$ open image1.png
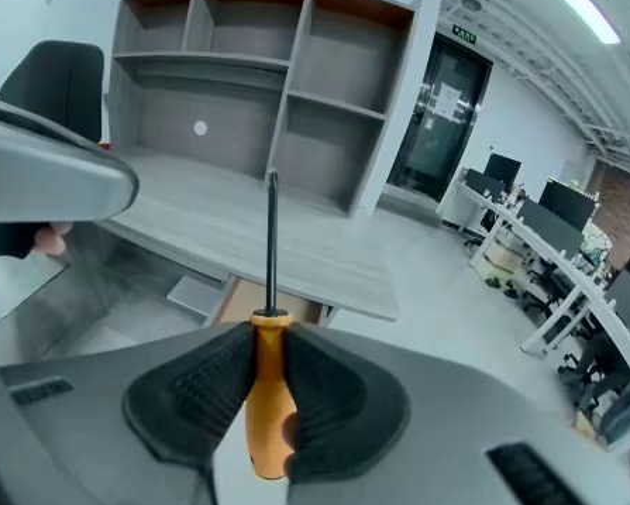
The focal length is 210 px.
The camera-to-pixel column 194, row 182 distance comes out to 49.0 cm.
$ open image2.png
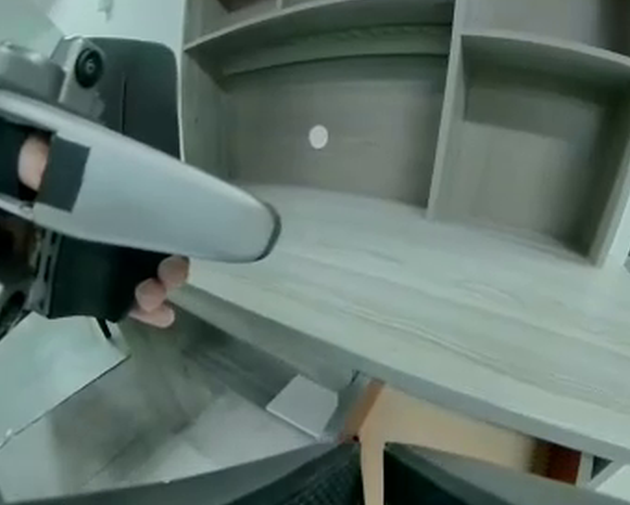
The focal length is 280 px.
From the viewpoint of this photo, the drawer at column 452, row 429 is 19.5 cm away.
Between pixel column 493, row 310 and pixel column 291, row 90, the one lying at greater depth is pixel column 291, row 90.
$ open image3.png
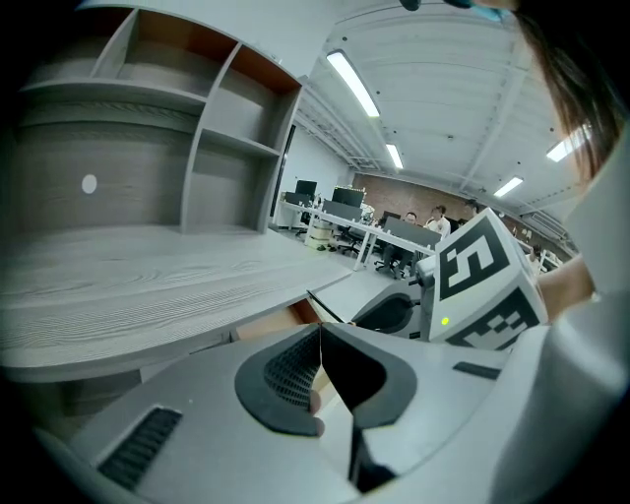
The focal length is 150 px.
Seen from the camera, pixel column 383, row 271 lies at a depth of 281.5 cm.
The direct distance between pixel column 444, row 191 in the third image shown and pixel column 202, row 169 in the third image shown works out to 528.4 cm.
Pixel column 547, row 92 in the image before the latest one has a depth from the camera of 34.0 cm.
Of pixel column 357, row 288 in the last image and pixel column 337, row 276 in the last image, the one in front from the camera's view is pixel column 337, row 276 in the last image.
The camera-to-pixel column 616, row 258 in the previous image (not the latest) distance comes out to 30.6 cm.
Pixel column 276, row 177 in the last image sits 46.3 cm from the camera.
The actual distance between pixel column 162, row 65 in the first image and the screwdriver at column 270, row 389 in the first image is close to 89.8 cm.
